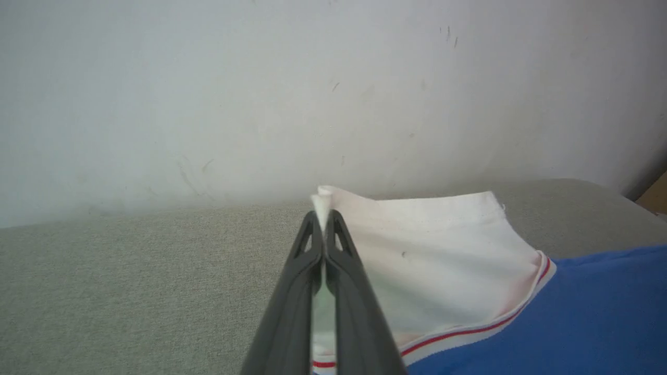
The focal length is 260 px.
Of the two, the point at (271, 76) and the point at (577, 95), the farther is the point at (577, 95).
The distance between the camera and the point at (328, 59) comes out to 35.8 cm.
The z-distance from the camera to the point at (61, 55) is 29.2 cm.
